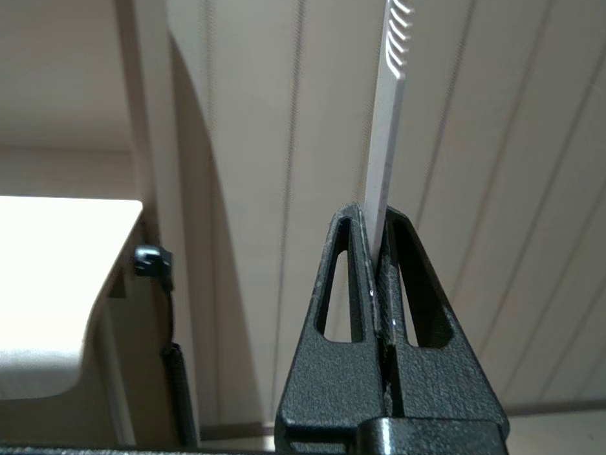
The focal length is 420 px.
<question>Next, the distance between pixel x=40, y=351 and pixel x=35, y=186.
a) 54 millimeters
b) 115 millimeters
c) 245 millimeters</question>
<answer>c</answer>
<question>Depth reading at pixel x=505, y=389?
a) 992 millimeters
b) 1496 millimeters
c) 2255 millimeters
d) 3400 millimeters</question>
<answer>a</answer>
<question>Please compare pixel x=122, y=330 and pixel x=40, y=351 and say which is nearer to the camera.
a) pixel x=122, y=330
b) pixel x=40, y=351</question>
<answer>b</answer>
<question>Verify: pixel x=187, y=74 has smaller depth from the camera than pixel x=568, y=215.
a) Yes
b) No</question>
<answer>a</answer>
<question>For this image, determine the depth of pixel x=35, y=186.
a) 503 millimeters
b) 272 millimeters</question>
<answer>a</answer>
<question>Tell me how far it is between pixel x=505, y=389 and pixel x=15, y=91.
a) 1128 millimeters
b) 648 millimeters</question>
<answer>a</answer>
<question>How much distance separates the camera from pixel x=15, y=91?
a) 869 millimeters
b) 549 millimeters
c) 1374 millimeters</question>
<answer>b</answer>
